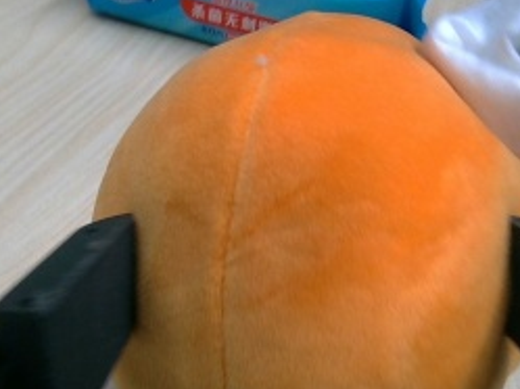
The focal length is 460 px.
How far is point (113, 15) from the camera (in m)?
0.275
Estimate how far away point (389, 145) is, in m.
0.075
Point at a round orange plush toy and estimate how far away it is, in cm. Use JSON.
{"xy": [314, 241], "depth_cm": 7.3}
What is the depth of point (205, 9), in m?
0.253
